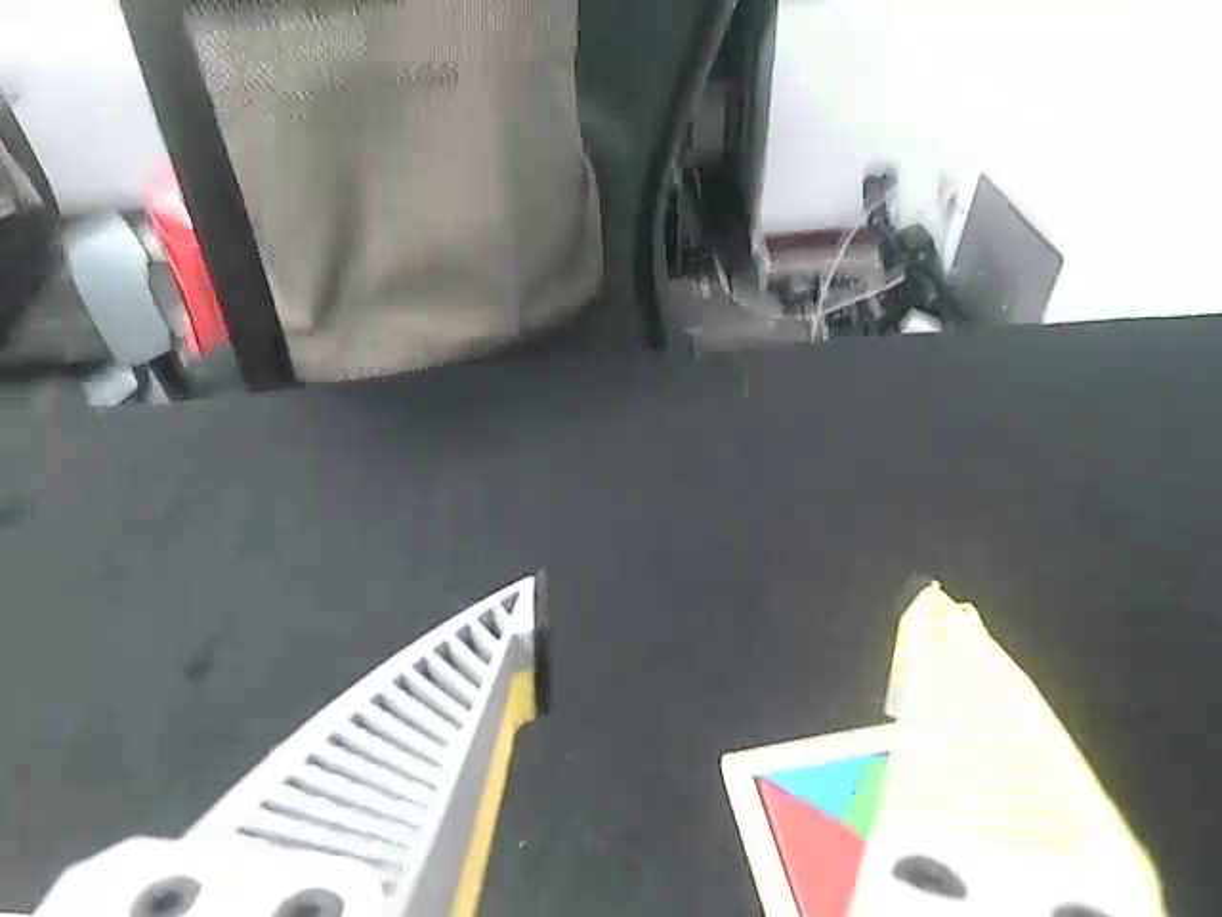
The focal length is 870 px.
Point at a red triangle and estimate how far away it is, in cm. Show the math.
Pixel: (821, 849)
Endpoints: (781, 854), (852, 831)
Apparent span = √((852 − 781)² + (854 − 831)²) = 75 px
True span ≈ 2.9 cm
Distance = focal length × true span ÷ apparent span = 870 × 2.9 ÷ 75 = 33.6 cm
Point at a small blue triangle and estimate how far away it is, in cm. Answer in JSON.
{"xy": [825, 784], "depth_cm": 35.0}
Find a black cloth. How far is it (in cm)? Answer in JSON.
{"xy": [214, 562], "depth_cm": 45.6}
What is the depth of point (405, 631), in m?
0.418
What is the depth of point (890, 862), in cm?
7.5
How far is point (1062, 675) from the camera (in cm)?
38.0
